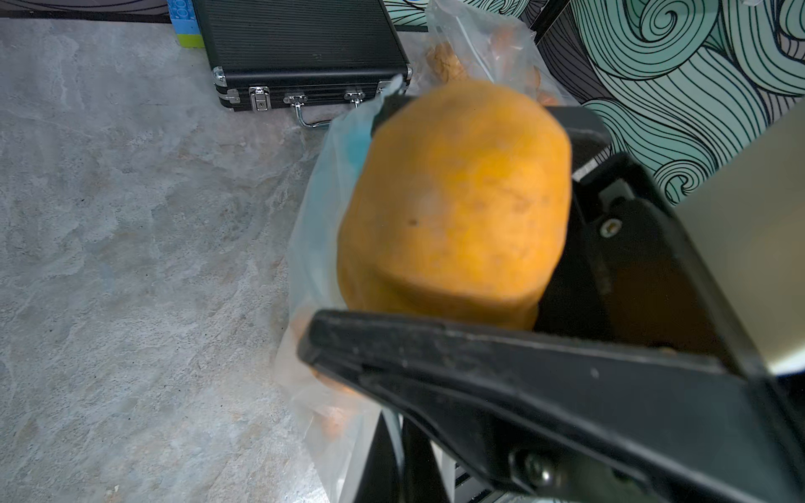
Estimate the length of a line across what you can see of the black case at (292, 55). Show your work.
Physical span ≈ 29.1 cm
Endpoints: (208, 55), (405, 55)
Apparent span = 405 - 208 = 197 px
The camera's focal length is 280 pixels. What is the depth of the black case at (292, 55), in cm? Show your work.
Depth = focal length · physical span / apparent span = 280 · 29.1 / 197 = 41.4 cm
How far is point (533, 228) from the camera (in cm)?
6.7
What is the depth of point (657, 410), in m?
0.050
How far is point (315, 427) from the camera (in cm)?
34.2
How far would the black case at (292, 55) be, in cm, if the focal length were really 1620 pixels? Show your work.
Depth = focal length · physical span / apparent span = 1620 · 29.1 / 197 = 239.3 cm
